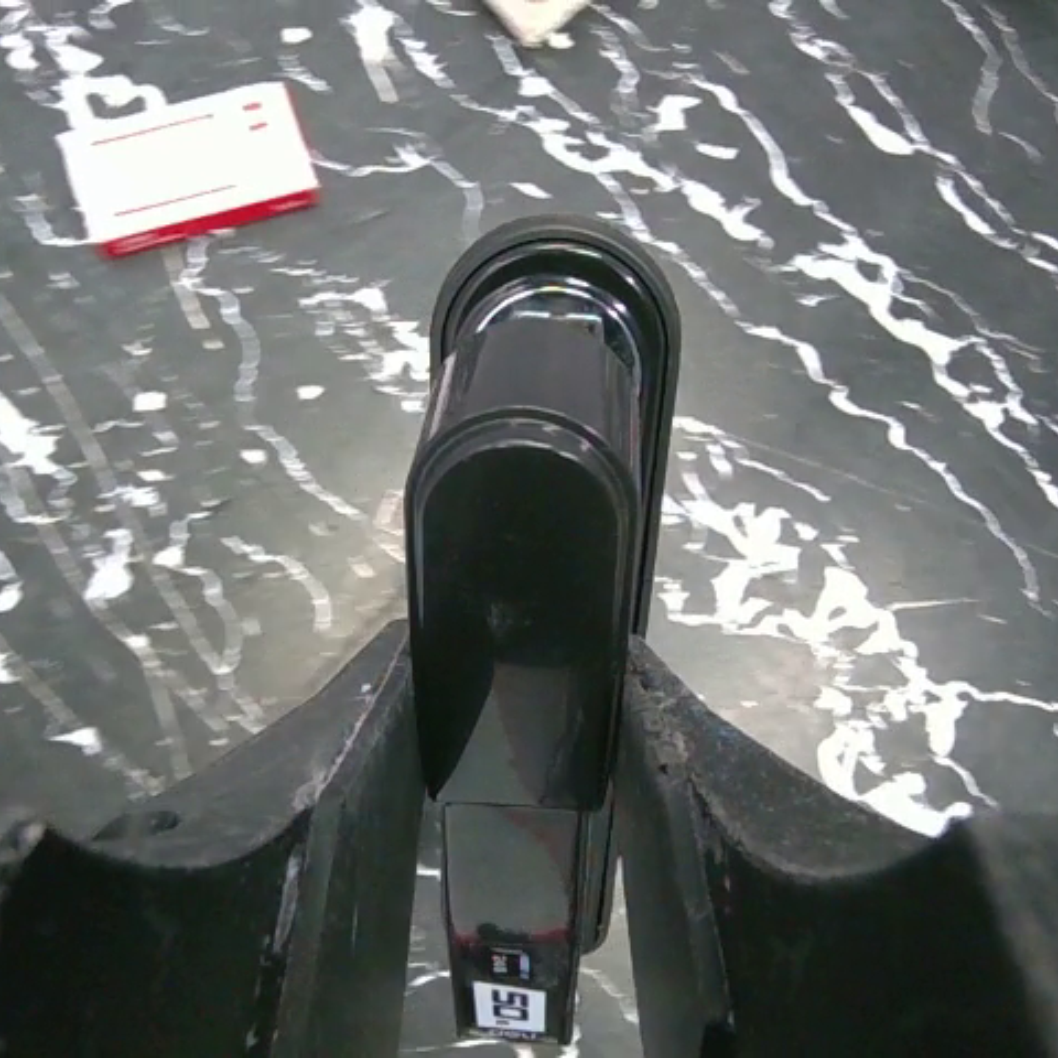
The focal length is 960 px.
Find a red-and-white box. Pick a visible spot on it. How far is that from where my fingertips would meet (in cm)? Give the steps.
Where the fingertips would meet: at (516, 651), depth ≈ 14.9 cm
Red-and-white box: at (195, 166), depth ≈ 29.6 cm
Forward = object depth - fingertip depth = 29.6 - 14.9 = 14.7 cm
Right of the fingertips ≈ -10.3 cm
Down from the fingertips ≈ -13.4 cm
Distance = √(forward² + right² + down²) = √(14.7² + (-10.3)² + (-13.4)²) = 22.4 cm
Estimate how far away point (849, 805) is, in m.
0.083
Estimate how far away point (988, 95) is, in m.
0.356
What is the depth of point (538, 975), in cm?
16.5
